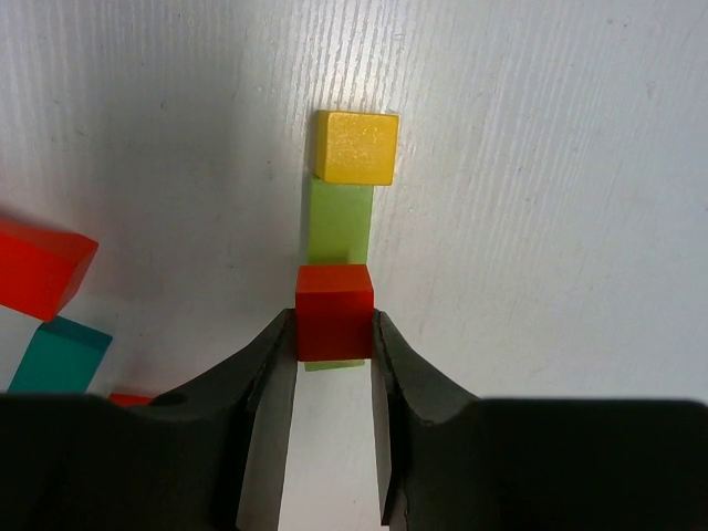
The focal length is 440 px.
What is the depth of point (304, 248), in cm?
18.4
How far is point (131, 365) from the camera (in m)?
0.188
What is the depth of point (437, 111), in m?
0.174
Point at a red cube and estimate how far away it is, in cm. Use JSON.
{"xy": [333, 304], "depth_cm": 14.5}
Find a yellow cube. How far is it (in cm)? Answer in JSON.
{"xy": [355, 146], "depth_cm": 14.9}
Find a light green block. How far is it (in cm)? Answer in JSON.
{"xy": [341, 221], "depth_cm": 16.9}
